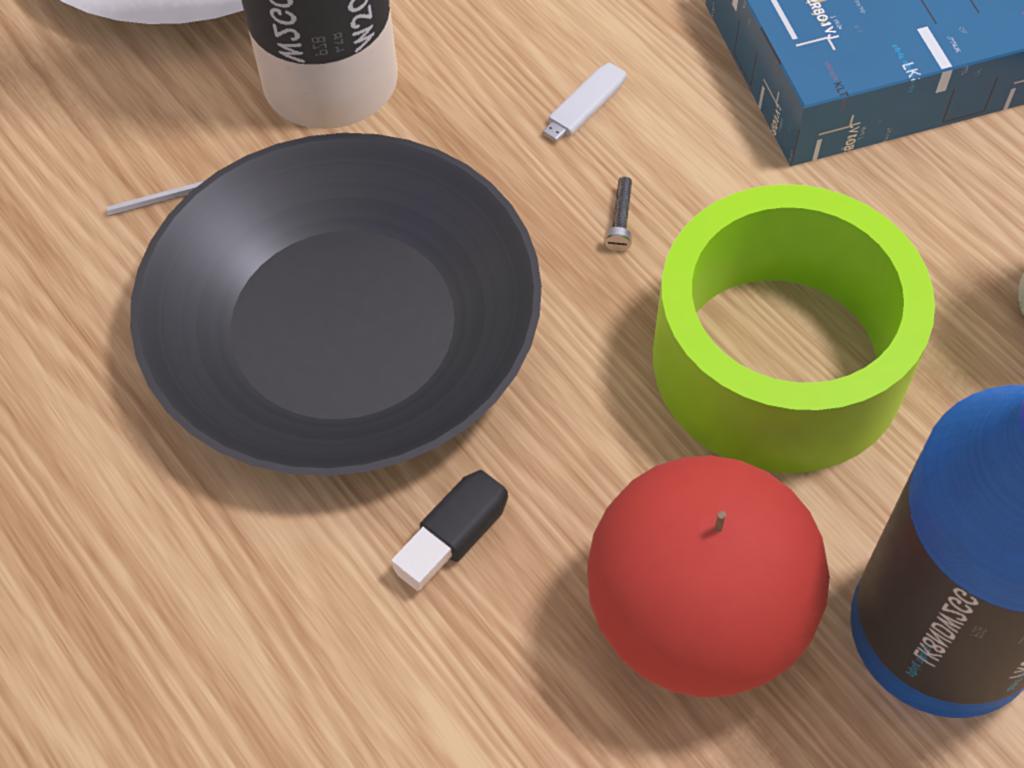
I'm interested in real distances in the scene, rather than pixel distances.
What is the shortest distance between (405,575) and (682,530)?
112 mm

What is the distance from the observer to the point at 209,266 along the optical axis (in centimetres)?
58.3

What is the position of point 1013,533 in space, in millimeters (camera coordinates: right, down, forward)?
(136, 40, 397)

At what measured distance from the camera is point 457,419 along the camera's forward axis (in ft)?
1.751

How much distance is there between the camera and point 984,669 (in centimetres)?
45.6

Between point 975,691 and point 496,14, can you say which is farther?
point 496,14

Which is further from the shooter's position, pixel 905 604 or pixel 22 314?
pixel 22 314

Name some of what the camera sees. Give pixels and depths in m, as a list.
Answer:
- bolt (620, 220): 0.595 m

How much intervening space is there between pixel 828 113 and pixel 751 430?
0.492 feet

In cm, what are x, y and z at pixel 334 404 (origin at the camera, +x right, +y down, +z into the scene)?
(-6.8, 0.8, 55.9)

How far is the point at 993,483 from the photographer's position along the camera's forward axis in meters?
0.397

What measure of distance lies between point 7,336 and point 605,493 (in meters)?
0.245

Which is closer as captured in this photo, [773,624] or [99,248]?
[773,624]

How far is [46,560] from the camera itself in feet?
1.747

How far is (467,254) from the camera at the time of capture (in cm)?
58.5

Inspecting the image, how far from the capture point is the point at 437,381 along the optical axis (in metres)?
0.561

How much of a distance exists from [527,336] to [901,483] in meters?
0.149

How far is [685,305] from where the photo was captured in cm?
52.6
